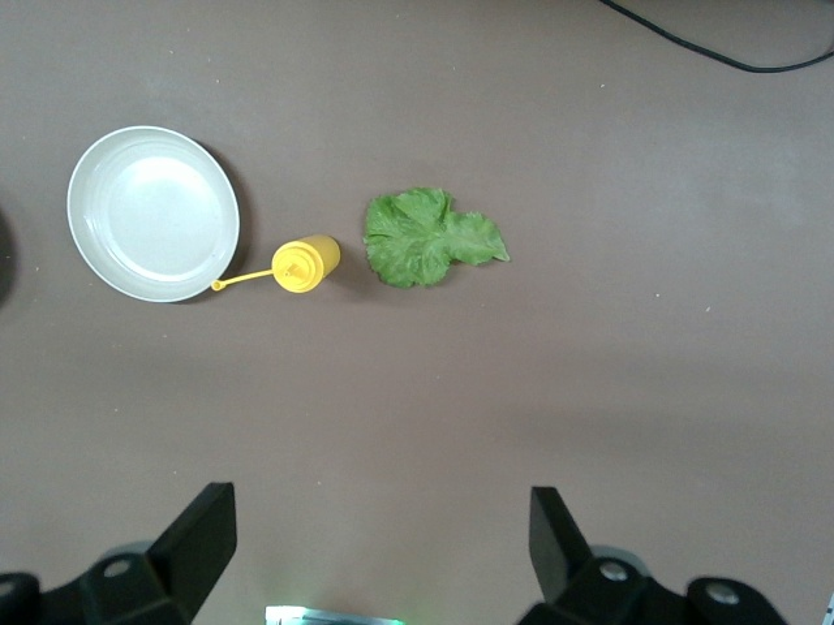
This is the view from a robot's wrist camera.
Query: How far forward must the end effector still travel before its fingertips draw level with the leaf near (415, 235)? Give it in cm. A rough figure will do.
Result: 44 centimeters
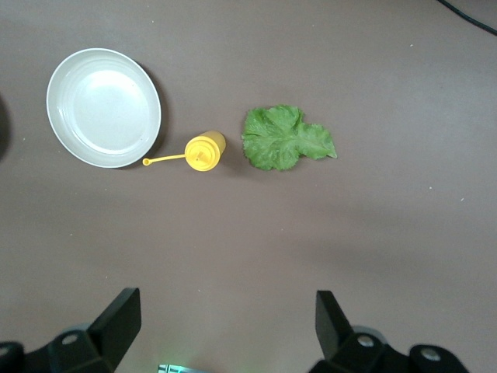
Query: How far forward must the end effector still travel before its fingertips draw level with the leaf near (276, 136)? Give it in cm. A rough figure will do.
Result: 38 centimeters
